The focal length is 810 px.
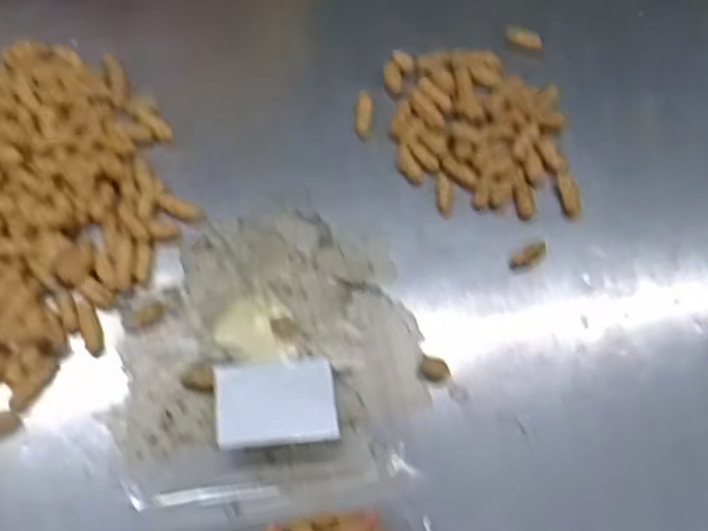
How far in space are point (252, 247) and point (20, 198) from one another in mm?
176

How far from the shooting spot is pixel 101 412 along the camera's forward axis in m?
0.56

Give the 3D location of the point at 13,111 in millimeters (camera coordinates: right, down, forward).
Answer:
(-274, -124, 649)

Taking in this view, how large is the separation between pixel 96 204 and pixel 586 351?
1.241 ft

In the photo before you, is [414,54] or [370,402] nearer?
[370,402]

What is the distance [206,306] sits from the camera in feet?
1.96

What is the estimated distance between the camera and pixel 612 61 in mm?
709

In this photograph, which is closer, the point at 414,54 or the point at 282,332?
the point at 282,332

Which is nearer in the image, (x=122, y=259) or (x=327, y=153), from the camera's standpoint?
(x=122, y=259)

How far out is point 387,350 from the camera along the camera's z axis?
0.58 m

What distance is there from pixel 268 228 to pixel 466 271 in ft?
0.51

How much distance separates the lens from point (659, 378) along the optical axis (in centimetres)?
58.4

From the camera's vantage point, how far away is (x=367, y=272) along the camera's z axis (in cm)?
61.7

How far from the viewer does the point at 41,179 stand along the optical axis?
2.011 ft

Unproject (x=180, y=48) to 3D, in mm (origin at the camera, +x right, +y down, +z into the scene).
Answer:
(-157, -196, 734)

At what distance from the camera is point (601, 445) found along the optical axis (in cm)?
55.9

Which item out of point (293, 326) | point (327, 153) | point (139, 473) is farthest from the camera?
point (327, 153)

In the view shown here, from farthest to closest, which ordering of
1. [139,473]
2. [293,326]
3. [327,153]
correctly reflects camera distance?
[327,153]
[293,326]
[139,473]

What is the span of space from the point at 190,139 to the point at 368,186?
0.496ft

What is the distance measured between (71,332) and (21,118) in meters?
0.19

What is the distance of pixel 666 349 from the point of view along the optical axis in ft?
1.95

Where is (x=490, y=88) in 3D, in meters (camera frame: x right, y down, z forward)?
(0.114, -0.148, 0.688)

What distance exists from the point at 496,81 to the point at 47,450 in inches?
17.88
